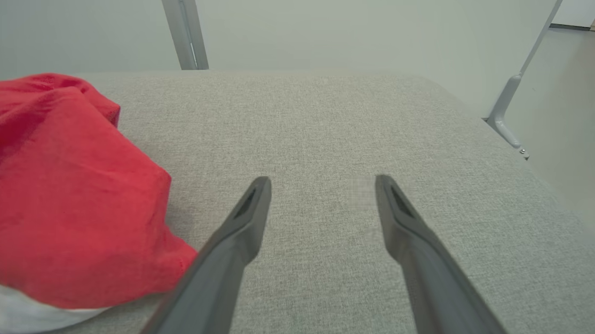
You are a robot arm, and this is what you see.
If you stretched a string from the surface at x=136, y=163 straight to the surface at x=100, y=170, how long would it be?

About 1.9 centimetres.

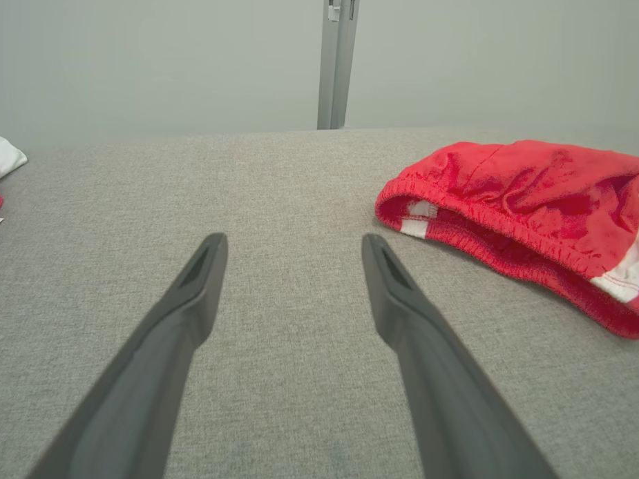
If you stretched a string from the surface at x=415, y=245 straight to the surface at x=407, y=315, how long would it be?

About 18.6 centimetres.

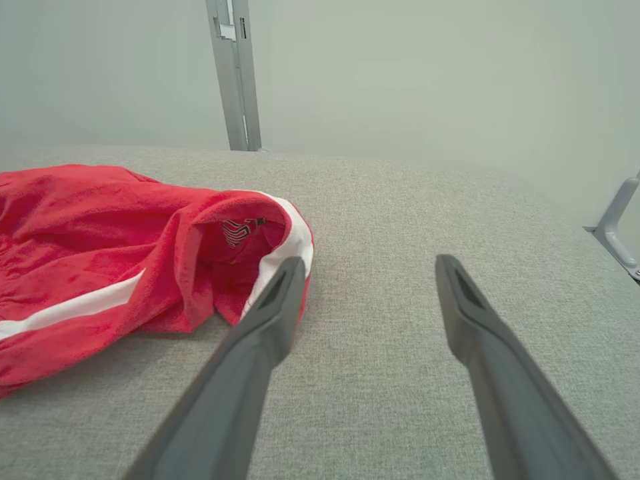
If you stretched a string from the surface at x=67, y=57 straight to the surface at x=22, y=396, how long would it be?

About 71.1 centimetres.

